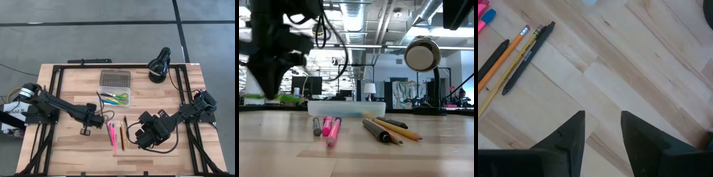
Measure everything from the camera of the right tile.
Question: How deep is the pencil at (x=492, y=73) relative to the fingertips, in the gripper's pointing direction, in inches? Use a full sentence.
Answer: Along the tool axis, the pencil at (x=492, y=73) sits beyond the tool tip by 5.7 inches.

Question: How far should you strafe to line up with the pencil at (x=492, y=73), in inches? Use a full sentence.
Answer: To line the gripper up with the pencil at (x=492, y=73), it needs to move 6.4 inches to the left.

